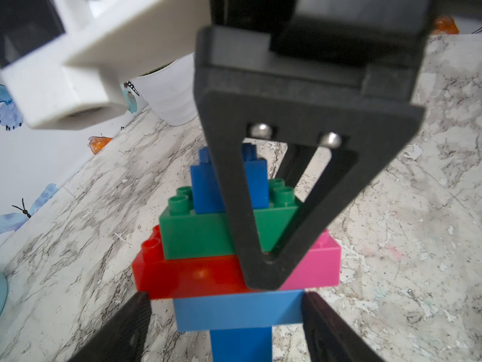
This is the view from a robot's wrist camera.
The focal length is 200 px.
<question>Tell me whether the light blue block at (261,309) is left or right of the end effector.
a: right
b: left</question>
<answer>a</answer>
